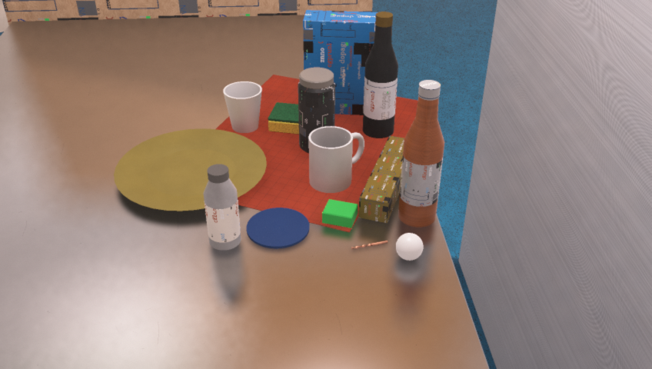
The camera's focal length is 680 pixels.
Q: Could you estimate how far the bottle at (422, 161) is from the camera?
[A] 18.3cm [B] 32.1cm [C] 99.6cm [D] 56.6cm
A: [C]
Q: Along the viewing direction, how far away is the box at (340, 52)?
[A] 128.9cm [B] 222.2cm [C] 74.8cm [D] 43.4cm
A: [A]
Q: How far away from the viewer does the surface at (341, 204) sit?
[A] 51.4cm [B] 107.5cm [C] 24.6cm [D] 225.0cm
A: [B]
